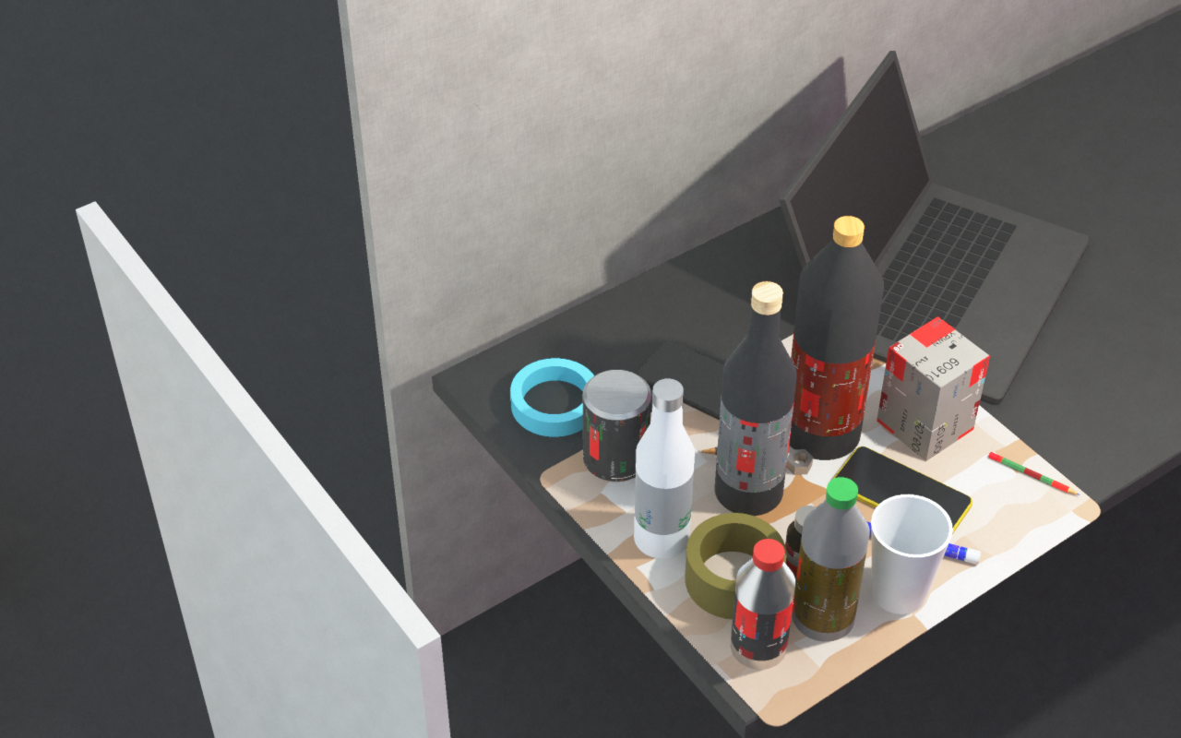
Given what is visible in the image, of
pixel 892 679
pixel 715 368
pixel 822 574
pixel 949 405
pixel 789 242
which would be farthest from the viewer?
pixel 892 679

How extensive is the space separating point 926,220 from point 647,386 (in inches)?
20.92

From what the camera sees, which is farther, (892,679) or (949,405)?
(892,679)

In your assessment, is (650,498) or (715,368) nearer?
(650,498)

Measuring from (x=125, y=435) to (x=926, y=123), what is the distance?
4.409 ft

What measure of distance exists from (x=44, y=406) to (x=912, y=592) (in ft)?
5.435

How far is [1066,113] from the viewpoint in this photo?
8.263ft

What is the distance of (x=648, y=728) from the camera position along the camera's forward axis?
2592 millimetres

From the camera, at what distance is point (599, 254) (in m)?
2.381

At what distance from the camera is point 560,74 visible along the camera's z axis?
2.136 m

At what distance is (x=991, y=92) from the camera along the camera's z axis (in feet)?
8.849

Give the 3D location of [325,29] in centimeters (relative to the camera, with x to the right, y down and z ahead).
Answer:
(-53.2, -68.2, 373.4)

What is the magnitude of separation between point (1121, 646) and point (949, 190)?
762mm

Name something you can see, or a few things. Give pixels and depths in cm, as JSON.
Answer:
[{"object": "bottle", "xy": [762, 607], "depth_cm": 181.4}, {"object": "phone", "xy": [899, 480], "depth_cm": 205.3}]

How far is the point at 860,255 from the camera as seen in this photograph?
190.3cm

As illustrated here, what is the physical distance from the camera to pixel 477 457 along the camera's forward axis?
2.490 m

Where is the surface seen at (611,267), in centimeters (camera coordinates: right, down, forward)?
(2.7, -13.2, 241.2)

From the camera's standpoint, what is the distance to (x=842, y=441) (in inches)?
81.34
